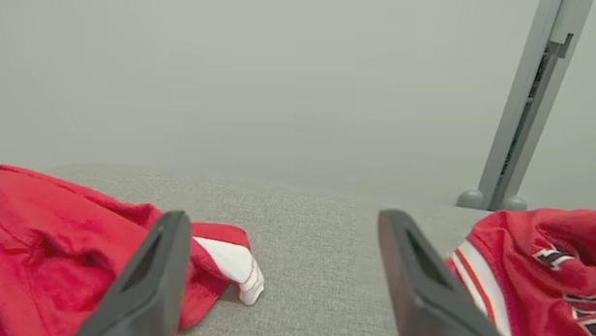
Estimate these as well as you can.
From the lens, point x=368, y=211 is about 42.4 cm away.
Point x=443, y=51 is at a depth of 70.0 cm.
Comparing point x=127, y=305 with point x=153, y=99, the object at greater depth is point x=153, y=99.
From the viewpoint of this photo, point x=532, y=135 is 73.5 cm away.
